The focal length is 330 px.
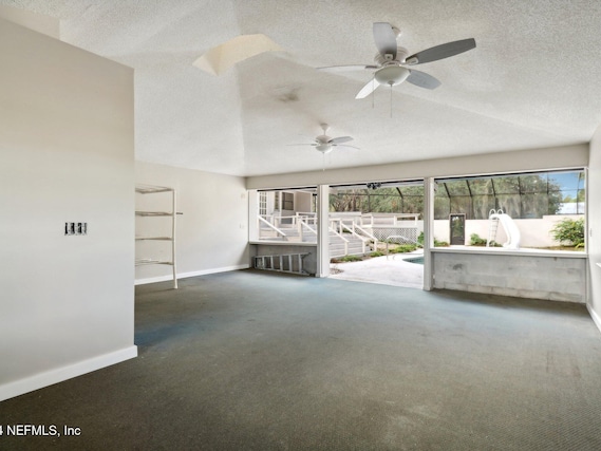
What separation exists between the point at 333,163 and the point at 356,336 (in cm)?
406

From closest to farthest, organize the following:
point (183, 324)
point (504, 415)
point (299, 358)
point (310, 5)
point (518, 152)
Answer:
point (504, 415)
point (310, 5)
point (299, 358)
point (183, 324)
point (518, 152)

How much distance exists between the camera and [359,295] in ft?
18.3

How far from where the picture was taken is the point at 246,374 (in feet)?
8.86

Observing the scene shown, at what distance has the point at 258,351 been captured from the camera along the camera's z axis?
3186 millimetres

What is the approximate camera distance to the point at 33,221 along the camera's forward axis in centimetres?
245

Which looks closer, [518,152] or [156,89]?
[156,89]

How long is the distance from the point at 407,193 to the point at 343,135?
885 cm

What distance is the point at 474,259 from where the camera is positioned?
19.2 feet

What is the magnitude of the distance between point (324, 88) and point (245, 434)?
371 cm

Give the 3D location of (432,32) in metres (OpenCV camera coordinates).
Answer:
(1.02, -1.49, 2.57)

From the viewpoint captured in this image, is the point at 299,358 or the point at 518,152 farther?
the point at 518,152

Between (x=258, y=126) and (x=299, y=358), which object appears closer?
(x=299, y=358)

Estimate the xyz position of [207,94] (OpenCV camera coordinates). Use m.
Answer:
(-1.25, -1.76, 4.50)

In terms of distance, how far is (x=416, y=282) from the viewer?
680cm

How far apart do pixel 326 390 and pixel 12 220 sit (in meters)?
2.54

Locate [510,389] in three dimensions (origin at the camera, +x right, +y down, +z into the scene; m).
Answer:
(1.55, 1.20, 2.45)

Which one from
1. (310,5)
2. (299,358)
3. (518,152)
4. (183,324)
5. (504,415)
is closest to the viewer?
(504,415)

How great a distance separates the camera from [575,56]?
100 inches

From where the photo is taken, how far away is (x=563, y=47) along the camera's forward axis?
2.45 meters

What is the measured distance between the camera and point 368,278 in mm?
7220

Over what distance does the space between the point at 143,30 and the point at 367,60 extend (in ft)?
6.72

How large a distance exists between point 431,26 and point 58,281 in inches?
135
